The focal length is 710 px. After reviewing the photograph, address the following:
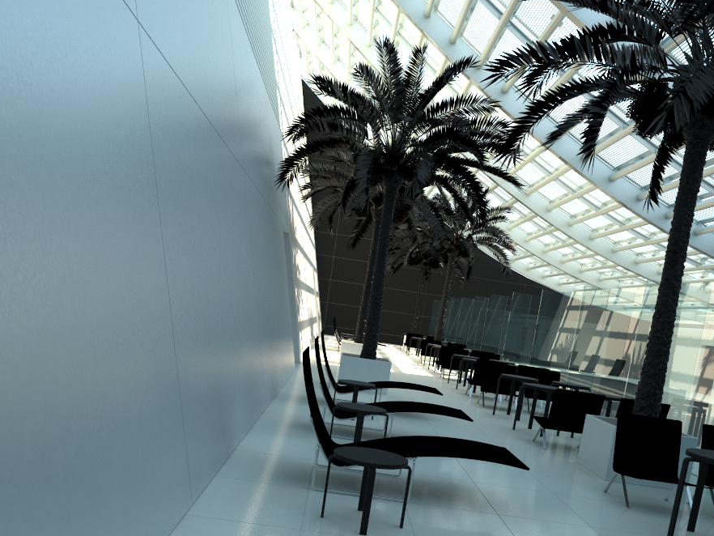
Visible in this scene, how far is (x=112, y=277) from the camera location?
12.3 ft

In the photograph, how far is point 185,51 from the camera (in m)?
6.65

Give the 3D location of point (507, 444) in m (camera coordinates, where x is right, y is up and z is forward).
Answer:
(2.13, -2.45, 9.70)

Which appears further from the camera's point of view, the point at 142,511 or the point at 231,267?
the point at 231,267

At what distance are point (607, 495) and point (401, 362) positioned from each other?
1727 cm

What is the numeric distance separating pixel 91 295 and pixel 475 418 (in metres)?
9.59

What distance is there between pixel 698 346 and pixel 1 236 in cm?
971

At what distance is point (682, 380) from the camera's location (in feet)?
33.6

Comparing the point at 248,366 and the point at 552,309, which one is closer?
the point at 248,366

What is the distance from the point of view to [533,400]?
11.7 metres

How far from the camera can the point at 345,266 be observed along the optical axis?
39.1m

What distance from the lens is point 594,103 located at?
7.76m

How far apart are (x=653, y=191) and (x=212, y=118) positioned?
21.3ft

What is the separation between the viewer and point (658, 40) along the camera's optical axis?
28.5ft

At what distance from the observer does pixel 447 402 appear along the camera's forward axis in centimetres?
1382

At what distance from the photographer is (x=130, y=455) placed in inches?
143

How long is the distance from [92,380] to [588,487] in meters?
5.94

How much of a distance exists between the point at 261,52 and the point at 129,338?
38.9ft

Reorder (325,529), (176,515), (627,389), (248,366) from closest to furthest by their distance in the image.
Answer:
(176,515)
(325,529)
(248,366)
(627,389)

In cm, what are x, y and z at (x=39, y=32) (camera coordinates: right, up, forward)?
(-135, 98, 323)

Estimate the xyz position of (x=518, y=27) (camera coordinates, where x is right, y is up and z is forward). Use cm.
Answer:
(371, 539, 1765)

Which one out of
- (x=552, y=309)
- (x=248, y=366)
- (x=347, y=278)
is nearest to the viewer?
(x=248, y=366)

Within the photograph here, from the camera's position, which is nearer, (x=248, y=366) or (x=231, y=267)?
(x=231, y=267)
